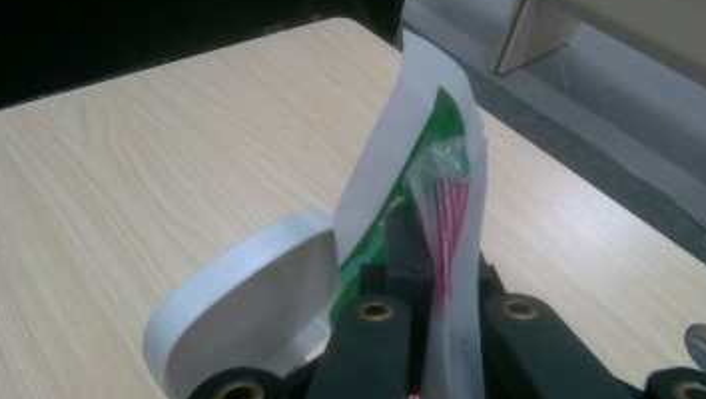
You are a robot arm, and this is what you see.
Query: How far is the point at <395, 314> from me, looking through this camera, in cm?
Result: 7.0
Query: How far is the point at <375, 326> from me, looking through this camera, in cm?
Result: 6.7
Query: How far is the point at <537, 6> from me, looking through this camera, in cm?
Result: 158.8
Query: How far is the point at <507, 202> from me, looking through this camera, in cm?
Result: 39.4
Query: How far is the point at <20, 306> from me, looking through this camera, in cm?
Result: 28.8
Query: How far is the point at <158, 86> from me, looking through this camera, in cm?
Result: 44.8
